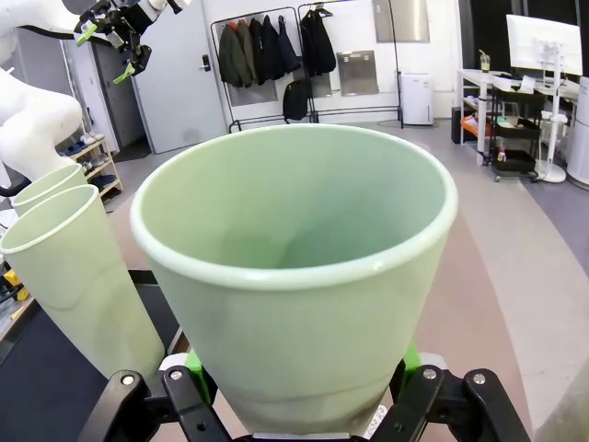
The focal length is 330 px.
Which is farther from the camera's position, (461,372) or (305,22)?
(305,22)

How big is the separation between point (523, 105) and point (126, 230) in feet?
9.192

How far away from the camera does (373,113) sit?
12.263 ft

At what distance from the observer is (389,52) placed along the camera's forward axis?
3.276m

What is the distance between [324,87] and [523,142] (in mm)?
2304

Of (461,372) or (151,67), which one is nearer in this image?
(461,372)

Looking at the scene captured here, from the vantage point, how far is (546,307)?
121.4cm

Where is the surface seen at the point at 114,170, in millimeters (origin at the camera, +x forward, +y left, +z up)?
(3235, 1969, 671)

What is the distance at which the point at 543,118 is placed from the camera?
192.5 centimetres

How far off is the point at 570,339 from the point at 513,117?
1.837m

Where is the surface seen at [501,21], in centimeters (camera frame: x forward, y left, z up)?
(280.8, -240.5, 246.6)

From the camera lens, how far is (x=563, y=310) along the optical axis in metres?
1.160

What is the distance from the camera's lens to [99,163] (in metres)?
2.964

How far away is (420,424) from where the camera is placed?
0.077m

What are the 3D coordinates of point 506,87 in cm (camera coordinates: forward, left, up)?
(192.5, -153.2, 104.9)

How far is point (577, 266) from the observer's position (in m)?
1.335

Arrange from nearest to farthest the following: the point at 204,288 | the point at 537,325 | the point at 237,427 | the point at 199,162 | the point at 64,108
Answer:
the point at 204,288 → the point at 199,162 → the point at 237,427 → the point at 64,108 → the point at 537,325

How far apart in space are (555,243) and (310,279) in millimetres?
2098

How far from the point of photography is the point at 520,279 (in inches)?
54.66

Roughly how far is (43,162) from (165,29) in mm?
3875

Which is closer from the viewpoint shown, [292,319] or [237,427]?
[292,319]

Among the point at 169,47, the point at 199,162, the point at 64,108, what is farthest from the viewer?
the point at 169,47

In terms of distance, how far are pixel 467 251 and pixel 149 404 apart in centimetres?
34.0
